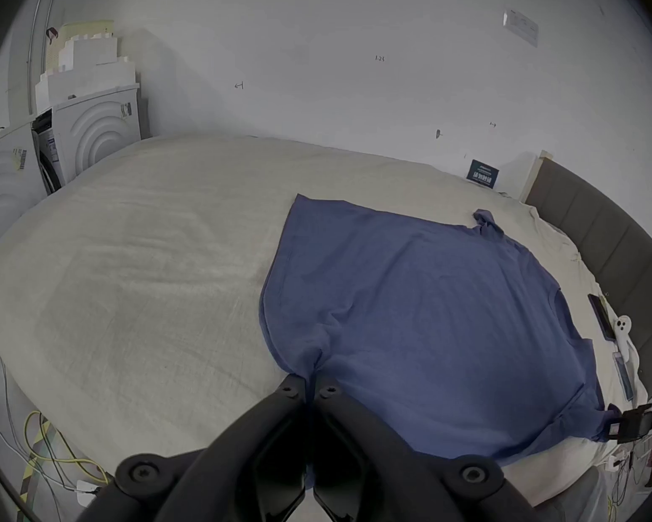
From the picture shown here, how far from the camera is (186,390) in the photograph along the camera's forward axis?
181mm

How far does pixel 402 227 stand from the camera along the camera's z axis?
472 mm

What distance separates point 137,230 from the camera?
1.137 feet

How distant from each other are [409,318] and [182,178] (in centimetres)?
60.9

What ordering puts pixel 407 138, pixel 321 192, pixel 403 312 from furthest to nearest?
pixel 407 138, pixel 321 192, pixel 403 312

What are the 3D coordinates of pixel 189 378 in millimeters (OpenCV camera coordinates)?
(-134, 117, 191)

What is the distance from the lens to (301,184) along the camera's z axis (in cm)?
56.6

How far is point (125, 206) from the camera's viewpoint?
40.2 centimetres

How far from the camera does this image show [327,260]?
36.1 cm

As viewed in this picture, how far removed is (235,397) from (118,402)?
12.8 centimetres

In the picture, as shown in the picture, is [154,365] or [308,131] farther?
[308,131]

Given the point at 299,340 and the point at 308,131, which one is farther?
the point at 308,131

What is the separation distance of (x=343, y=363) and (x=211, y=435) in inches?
5.82

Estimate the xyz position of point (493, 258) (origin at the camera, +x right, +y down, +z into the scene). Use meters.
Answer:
(0.375, -0.009, 0.454)

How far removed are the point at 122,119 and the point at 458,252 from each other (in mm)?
1520

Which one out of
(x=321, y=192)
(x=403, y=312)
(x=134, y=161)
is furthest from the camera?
(x=134, y=161)

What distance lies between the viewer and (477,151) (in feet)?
3.19

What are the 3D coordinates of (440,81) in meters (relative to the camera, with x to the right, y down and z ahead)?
(0.532, -0.816, 0.806)

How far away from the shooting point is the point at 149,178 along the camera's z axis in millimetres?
519

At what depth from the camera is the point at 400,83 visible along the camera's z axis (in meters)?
0.85

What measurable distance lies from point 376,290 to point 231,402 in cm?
23.1

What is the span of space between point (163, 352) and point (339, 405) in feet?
0.73
